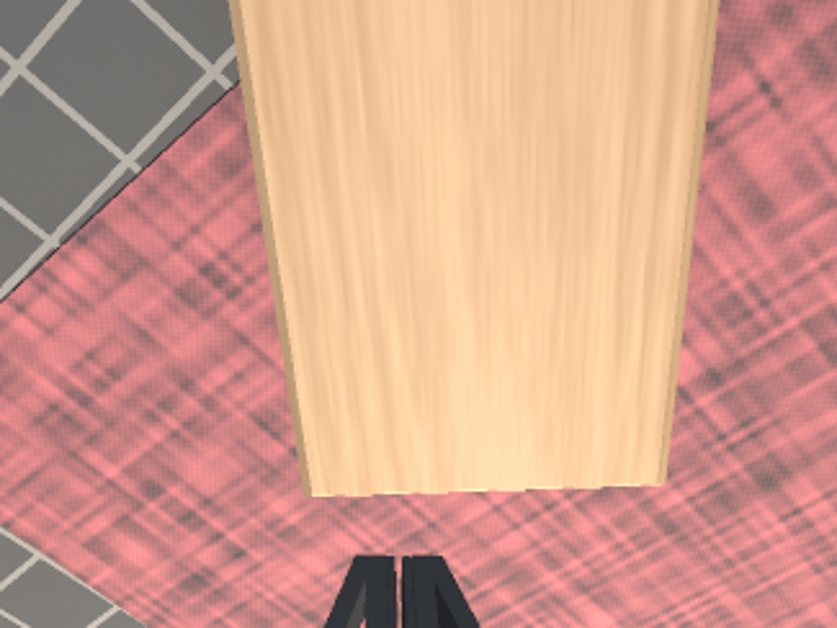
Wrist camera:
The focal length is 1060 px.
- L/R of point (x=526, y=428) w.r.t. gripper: right
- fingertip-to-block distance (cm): 5
